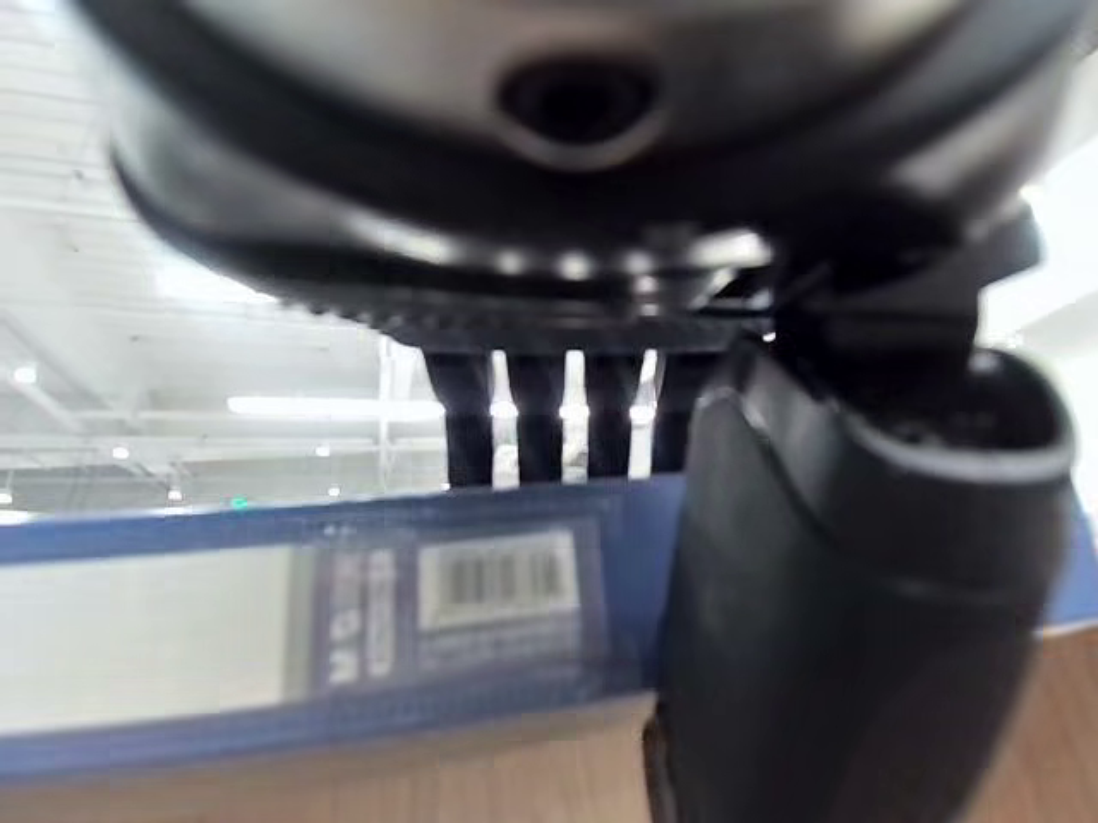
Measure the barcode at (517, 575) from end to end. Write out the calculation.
Physical size ~ 2.3 cm
Opposite edges: (421, 589), (573, 568)
Size in pixels = sqrt((573 - 421)**2 + (589 - 568)**2) = 153 px
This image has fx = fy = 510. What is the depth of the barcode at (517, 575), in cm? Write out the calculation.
Depth = focal length * physical size / size in pixels = 510 * 2.3 / 153 = 7.7 cm
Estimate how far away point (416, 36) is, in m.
0.038
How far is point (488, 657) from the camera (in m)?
0.073
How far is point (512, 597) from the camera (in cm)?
7.6
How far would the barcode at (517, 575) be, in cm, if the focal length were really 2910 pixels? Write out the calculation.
Depth = focal length * physical size / size in pixels = 2910 * 2.3 / 153 = 43.7 cm
